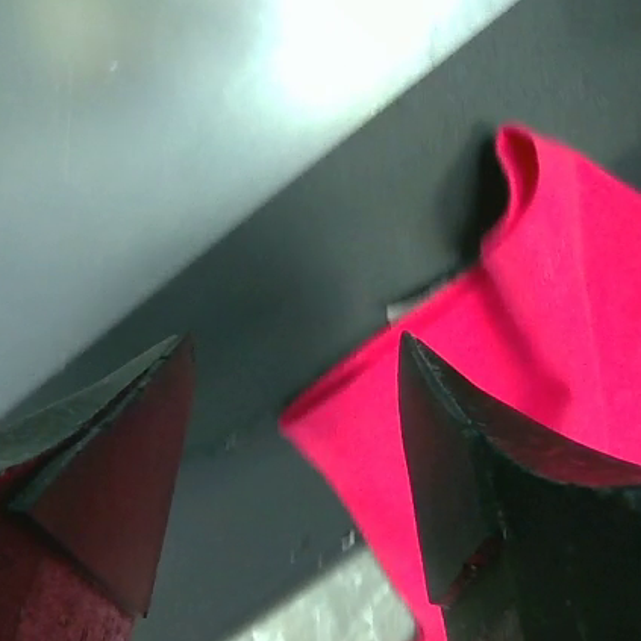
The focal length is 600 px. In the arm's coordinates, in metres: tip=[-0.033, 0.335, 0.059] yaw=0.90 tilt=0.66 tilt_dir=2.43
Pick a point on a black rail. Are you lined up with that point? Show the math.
Black rail: at (272, 279)
Spot straight below the gripper: (294, 305)
Error right in the picture ≈ -0.008 m
Error up in the picture ≈ 0.008 m
Picture right, in the arm's axes = (cos(yaw), sin(yaw)) = (cos(0.90), sin(0.90)) = (0.622, 0.783)
Picture up, in the arm's axes = (-sin(yaw), cos(yaw)) = (-0.783, 0.622)
Move = error right * picture right + error up * picture up = -0.008 * (0.622, 0.783) + 0.008 * (-0.783, 0.622) = (-0.011, -0.001) m
Target = tip + move = (-0.033, 0.335) + (-0.011, -0.001) = (-0.044, 0.334) m
Length of the move = sqrt((-0.011)^2 + (-0.001)^2) = 0.011 m
Lined up (within 0.02 m)? 0.011 < 0.02, so yes
